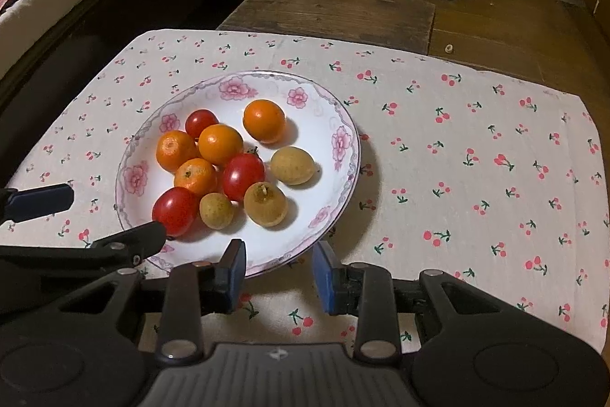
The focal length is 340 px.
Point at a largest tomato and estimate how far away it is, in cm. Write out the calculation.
Pixel: (245, 168)
Opposite edges: (223, 192), (259, 158)
Span in the image = √((259 − 223)² + (192 − 158)²) = 50 px
Physical span ≈ 3.5 cm
Distance from the camera = focal length × physical span ÷ span in the image = 340 × 3.5 ÷ 50 = 23.8 cm
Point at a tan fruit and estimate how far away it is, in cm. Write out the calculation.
Pixel: (265, 203)
Opposite edges: (245, 192), (285, 216)
Span in the image = √((285 − 245)² + (216 − 192)²) = 47 px
Physical span ≈ 3.0 cm
Distance from the camera = focal length × physical span ÷ span in the image = 340 × 3.0 ÷ 47 = 21.7 cm
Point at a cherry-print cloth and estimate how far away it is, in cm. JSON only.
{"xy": [480, 180], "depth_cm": 22.8}
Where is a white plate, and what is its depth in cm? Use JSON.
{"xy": [321, 127], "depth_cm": 26.4}
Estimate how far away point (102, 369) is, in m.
0.046
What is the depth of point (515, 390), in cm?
3.8
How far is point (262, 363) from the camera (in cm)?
5.3
